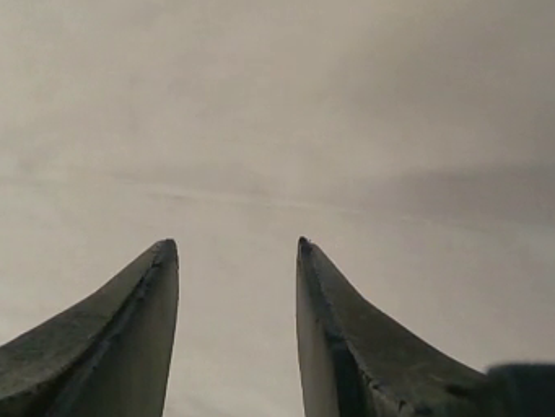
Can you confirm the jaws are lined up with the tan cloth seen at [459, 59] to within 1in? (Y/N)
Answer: N
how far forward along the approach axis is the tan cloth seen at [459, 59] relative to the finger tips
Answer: The tan cloth seen at [459, 59]: 0.064m.
